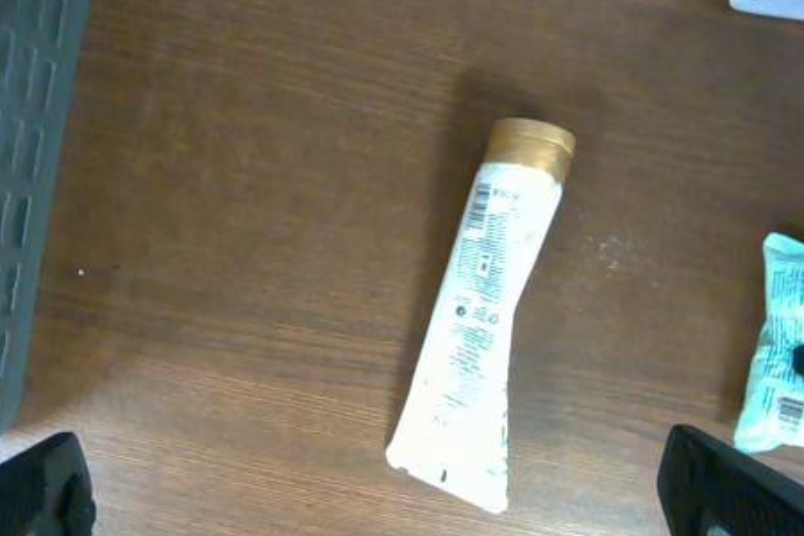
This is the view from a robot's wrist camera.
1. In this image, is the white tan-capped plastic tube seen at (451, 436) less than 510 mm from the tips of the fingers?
yes
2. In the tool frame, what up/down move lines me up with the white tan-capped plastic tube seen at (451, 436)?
161 mm down
